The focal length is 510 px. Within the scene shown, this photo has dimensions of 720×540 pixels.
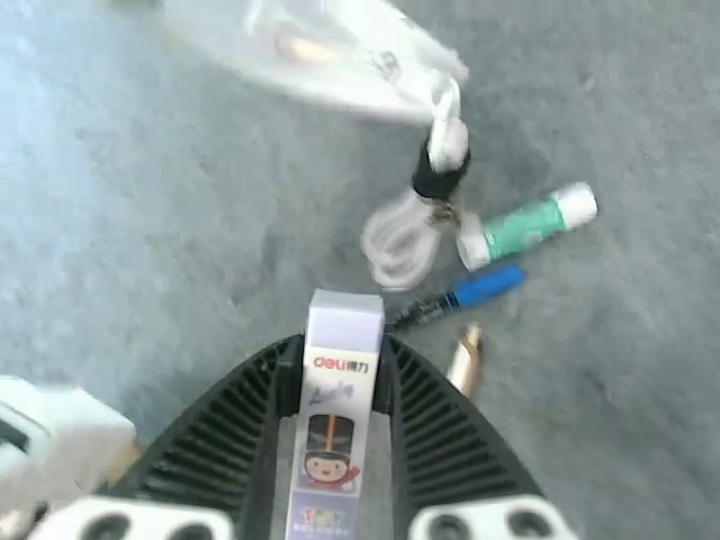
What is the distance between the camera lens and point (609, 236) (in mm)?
306

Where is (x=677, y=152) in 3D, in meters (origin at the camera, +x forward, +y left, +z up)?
(0.323, -0.195, 0.075)

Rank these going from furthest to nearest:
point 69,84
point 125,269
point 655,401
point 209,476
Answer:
point 69,84 > point 125,269 > point 655,401 > point 209,476

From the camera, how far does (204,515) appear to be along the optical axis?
7.5 cm

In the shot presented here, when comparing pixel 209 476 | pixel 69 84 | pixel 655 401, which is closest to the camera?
pixel 209 476

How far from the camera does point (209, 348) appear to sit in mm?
301

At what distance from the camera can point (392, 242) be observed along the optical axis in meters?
0.313

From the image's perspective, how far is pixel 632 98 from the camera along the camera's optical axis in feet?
1.112

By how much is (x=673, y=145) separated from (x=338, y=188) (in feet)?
0.708

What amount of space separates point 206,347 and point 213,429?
0.715ft

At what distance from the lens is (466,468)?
0.289 feet

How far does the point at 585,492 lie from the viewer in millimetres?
269

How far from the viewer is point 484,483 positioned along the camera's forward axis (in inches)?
3.35

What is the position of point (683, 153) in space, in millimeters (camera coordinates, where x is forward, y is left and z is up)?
(323, -198, 74)

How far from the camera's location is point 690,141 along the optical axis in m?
0.325

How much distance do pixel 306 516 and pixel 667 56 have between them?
1.226 feet

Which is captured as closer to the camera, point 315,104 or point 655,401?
point 655,401

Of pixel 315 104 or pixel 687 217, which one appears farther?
pixel 315 104

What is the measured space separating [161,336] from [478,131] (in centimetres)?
24.0

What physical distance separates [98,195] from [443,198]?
23.3 cm

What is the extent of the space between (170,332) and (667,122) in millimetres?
342

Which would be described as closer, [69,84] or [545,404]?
[545,404]

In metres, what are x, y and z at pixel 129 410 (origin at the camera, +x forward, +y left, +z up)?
(0.294, 0.139, -0.080)
